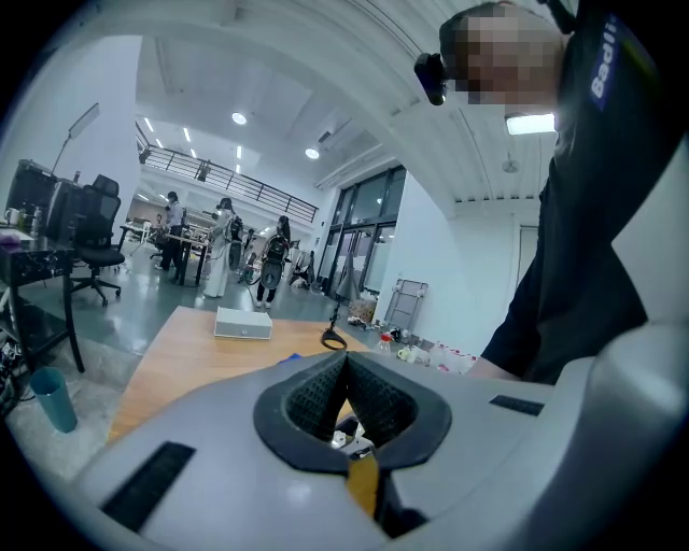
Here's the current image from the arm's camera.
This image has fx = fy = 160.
Query: Straight-line distance, point [378, 400] to point [237, 188]? (in m)
Result: Best guess: 6.35 meters.
Query: Is it point [377, 263] or point [475, 245] that's farther from the camera?
Result: Probably point [377, 263].
Query: Can you tell me which is farther away, point [368, 254] or point [472, 328]?
Result: Point [368, 254] is farther.
Query: How far away from the viewer does point [238, 146] sit? (in m)
Result: I'd estimate 3.88 meters.
